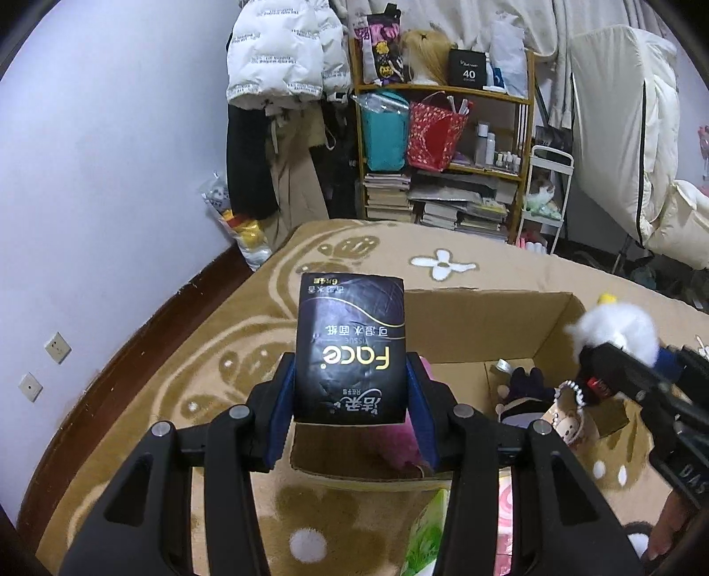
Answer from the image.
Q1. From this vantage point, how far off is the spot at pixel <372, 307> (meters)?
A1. 0.114

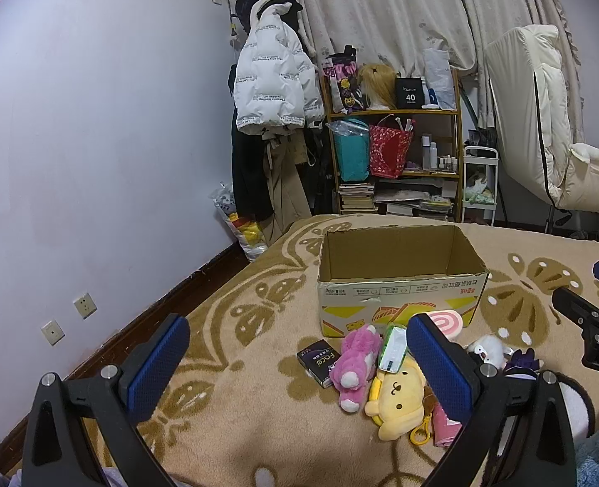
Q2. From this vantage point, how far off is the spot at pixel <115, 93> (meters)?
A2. 0.776

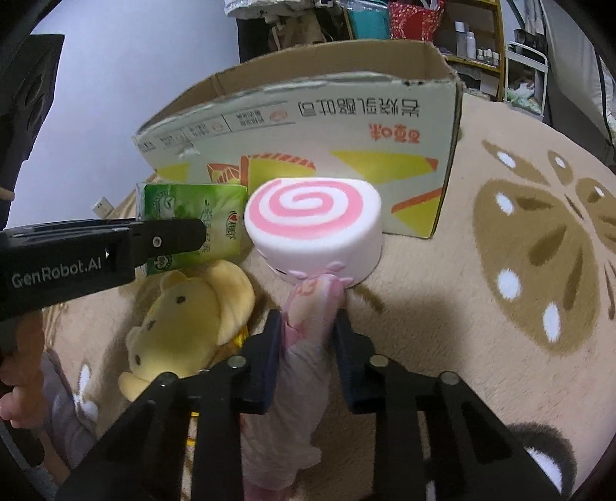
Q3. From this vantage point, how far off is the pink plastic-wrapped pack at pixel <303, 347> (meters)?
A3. 0.108

